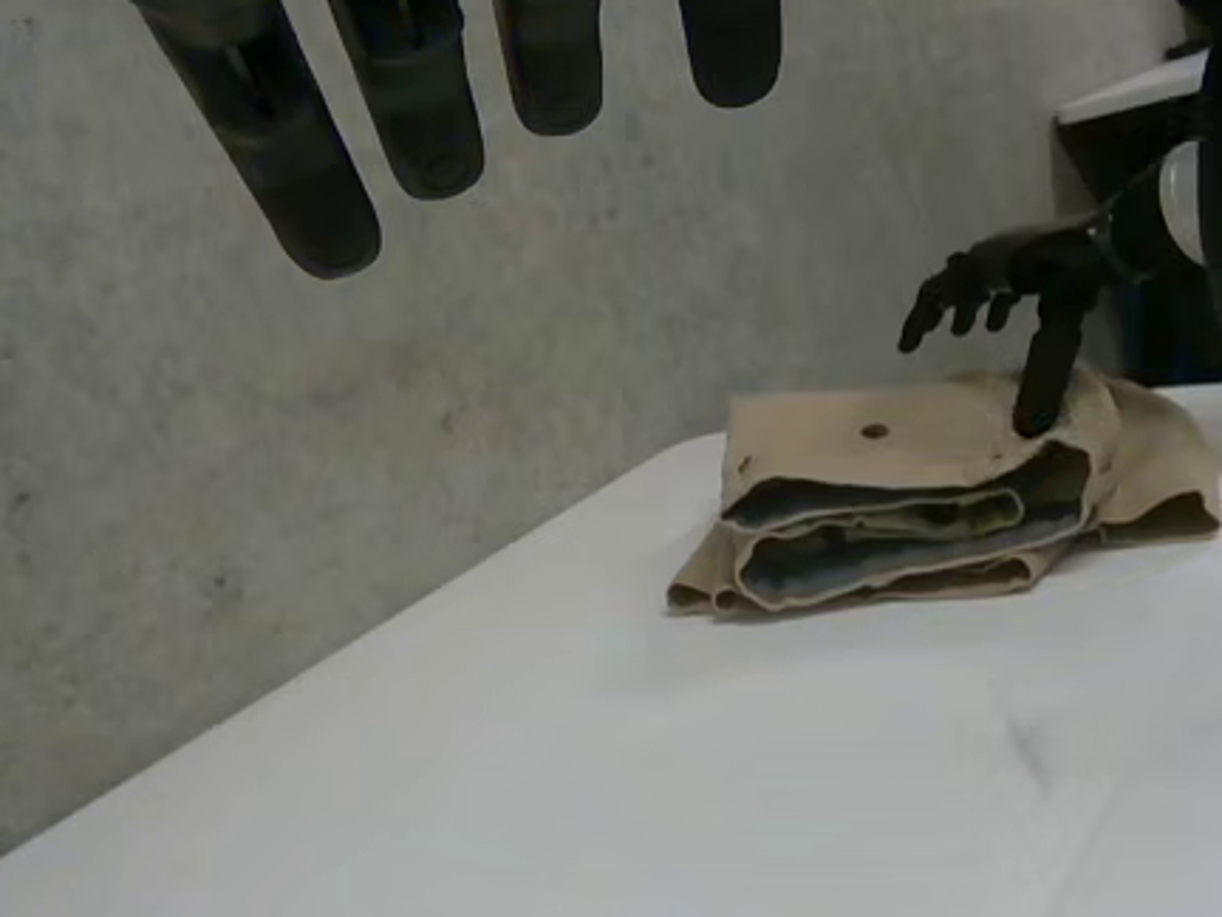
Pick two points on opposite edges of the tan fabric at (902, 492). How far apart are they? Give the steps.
Actual size ≈ 24.8 cm
Edges: (723, 506), (1214, 468)
Apparent size = sqrt((1214 - 723)^2 + (506 - 468)^2) = 492 px
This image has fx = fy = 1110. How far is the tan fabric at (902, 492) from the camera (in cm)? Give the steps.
Distance from the camera = focal length * actual size / apparent size = 1110 * 24.8 / 492 = 56.0 cm
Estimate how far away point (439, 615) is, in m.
0.749
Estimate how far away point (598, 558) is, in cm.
76.8
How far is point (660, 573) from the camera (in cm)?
70.1
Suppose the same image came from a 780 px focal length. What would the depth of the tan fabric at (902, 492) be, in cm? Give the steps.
Distance from the camera = focal length * actual size / apparent size = 780 * 24.8 / 492 = 39.3 cm
